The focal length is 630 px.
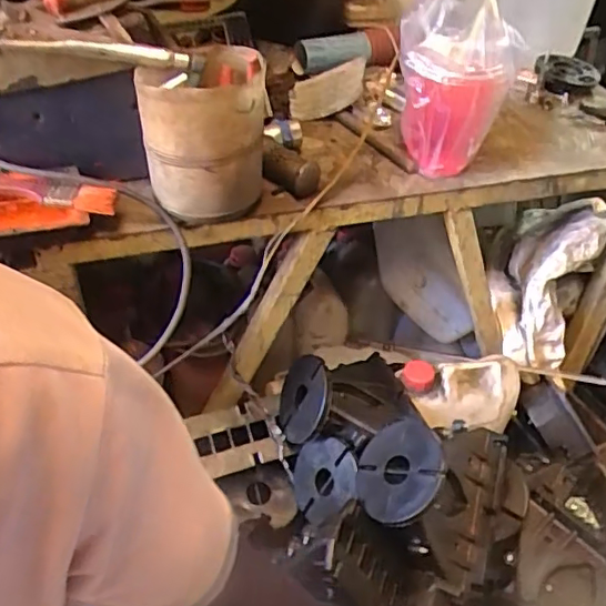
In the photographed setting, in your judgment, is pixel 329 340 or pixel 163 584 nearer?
pixel 163 584

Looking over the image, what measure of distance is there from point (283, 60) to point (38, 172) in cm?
51.8

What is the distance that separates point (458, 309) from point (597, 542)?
37.9 cm

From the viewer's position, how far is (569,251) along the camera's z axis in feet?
3.12

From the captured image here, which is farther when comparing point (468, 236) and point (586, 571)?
point (468, 236)

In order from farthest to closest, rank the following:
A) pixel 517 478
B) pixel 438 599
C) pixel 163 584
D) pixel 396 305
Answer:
pixel 396 305, pixel 517 478, pixel 438 599, pixel 163 584

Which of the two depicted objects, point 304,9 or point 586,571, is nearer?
point 586,571

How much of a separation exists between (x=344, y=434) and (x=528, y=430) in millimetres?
337

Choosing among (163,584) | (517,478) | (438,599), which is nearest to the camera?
(163,584)

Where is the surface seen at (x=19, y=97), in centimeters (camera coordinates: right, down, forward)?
(-29.8, -21.6, 66.0)

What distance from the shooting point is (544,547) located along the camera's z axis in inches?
30.56

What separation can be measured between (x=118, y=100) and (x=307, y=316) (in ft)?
1.62

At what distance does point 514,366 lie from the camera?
0.95 meters

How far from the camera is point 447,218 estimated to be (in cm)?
81.7

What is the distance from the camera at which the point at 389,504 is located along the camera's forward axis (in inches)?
28.02

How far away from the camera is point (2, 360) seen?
0.22m

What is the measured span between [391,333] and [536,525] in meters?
0.40

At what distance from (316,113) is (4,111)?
0.43 m

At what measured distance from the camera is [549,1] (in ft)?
3.41

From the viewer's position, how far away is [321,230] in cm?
75.9

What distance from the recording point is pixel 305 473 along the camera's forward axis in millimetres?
867

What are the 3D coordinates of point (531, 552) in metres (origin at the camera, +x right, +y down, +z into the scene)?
(0.278, 0.304, 0.767)

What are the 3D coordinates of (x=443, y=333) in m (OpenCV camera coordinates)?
(0.236, 0.051, 1.058)
